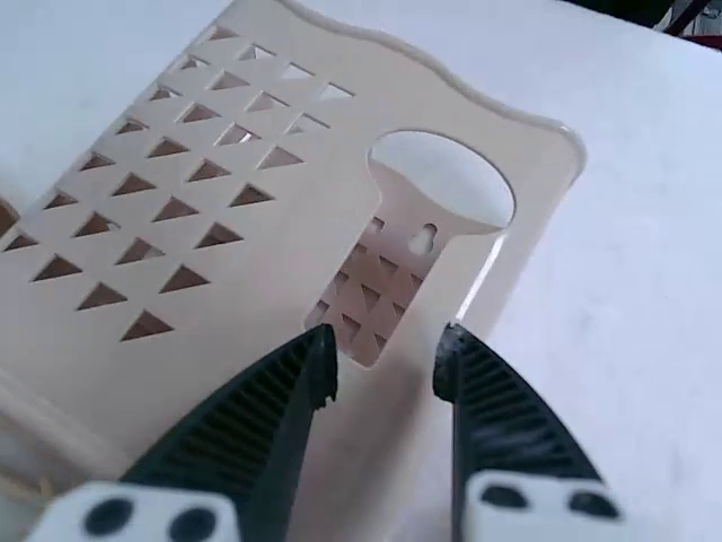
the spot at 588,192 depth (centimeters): 26.0
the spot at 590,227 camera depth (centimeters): 25.0
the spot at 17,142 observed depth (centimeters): 24.9
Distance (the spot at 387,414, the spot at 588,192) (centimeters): 17.4
